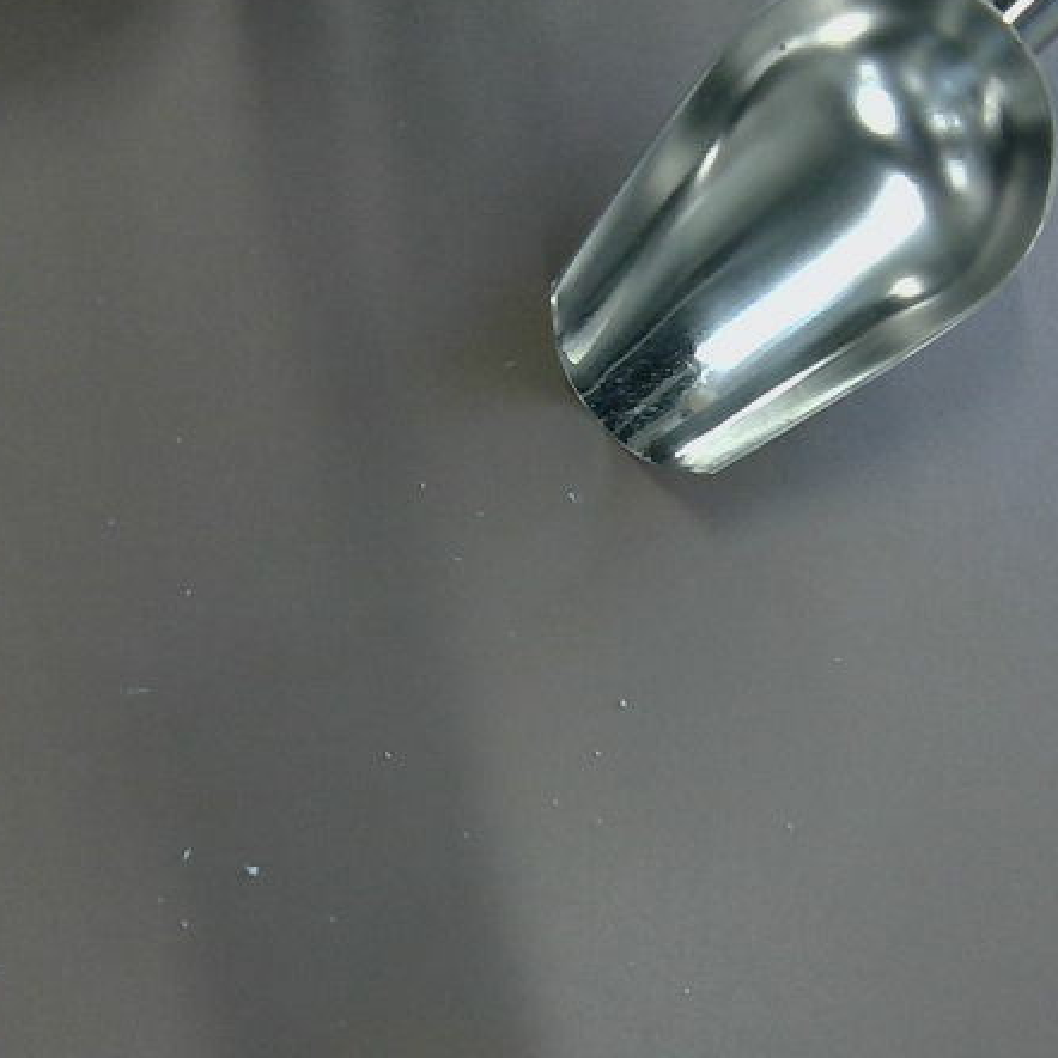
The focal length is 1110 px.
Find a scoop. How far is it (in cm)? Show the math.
Pixel: (843, 187)
Edges: (712, 70), (984, 297)
Size in the image = √((984 - 712)² + (297 - 70)²) = 354 px
Real size ≈ 9.5 cm
Depth = focal length × real size / size in the image = 1110 × 9.5 / 354 = 29.8 cm
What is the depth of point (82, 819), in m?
0.321
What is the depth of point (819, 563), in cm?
33.0
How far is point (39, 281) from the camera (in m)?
0.323
